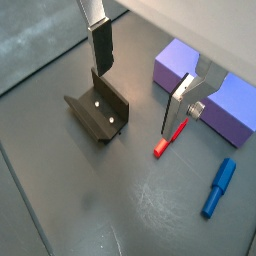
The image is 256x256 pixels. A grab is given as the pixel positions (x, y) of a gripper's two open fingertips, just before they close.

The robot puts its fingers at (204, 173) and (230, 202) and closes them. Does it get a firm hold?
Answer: Yes

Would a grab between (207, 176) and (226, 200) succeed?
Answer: Yes

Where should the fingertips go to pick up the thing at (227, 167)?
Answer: [[206, 178], [228, 199]]

